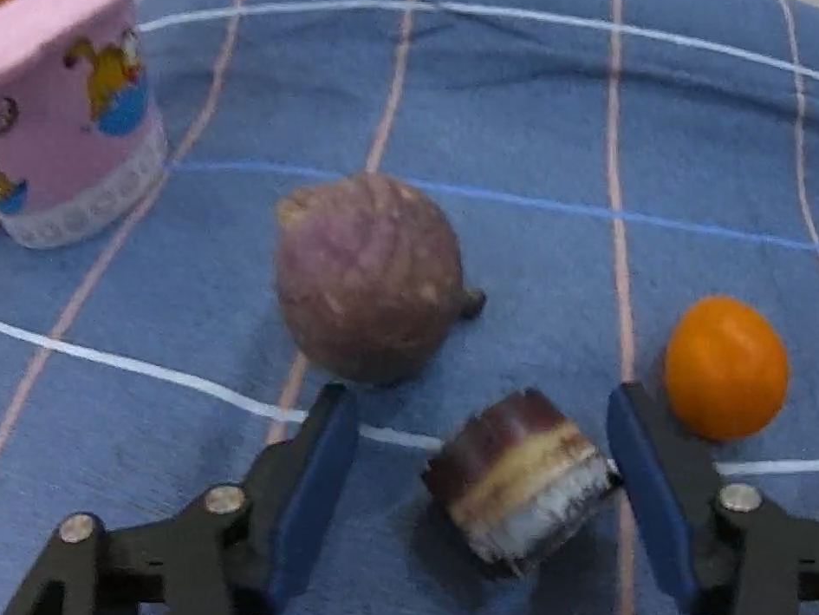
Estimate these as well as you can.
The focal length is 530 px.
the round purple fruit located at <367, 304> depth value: 4 inches.
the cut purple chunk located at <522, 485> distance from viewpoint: 4 inches.
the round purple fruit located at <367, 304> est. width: 2 inches.
